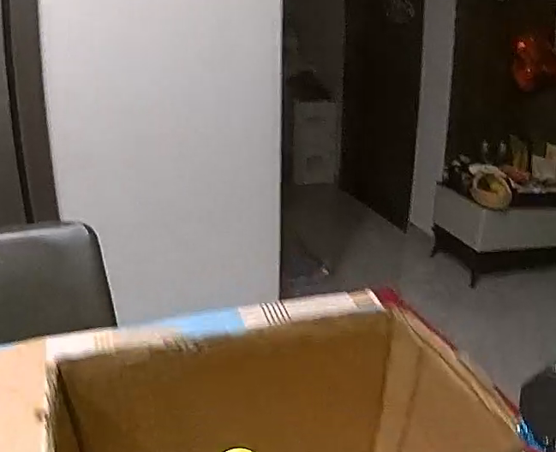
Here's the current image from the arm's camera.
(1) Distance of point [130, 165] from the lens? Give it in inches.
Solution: Depth: 51.9 inches.
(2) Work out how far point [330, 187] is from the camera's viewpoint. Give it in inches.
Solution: That's 147.3 inches.
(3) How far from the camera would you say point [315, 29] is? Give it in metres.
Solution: About 3.582 metres from the camera.
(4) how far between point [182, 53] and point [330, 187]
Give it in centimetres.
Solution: Best guess: 255.8 centimetres.
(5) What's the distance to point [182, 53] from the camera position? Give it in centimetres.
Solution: I'd estimate 125.9 centimetres.
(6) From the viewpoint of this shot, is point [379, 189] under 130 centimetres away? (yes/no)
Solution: no
